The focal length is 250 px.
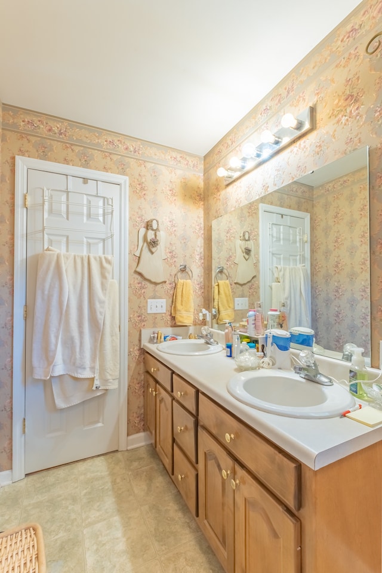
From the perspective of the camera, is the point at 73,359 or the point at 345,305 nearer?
the point at 345,305

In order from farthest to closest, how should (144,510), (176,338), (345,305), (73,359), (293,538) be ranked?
(176,338)
(73,359)
(144,510)
(345,305)
(293,538)

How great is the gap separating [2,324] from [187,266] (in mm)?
1371

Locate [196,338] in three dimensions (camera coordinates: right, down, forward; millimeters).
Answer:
(47, 431, 2088)

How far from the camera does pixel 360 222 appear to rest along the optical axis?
1.08 meters

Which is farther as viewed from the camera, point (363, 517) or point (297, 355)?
point (297, 355)

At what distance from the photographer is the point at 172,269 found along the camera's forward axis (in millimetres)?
2127

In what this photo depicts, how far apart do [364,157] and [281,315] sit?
0.83m

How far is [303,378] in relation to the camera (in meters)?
1.08

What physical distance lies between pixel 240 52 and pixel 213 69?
160mm

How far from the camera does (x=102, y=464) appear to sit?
5.85 ft

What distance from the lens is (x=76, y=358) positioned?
1.71 meters

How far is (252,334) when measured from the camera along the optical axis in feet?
5.06

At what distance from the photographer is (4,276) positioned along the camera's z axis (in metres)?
1.62

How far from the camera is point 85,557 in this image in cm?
117

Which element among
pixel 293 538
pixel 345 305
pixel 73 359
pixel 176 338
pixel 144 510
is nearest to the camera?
pixel 293 538

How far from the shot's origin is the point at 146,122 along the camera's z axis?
1809 millimetres

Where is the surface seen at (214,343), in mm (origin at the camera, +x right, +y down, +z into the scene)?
(172, 415, 1843)

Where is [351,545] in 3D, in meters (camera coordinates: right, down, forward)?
(0.45, 0.72, 0.70)

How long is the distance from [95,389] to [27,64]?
6.50 ft

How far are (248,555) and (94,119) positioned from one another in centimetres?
245

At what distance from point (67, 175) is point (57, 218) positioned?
0.32m

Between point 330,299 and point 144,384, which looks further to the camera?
point 144,384
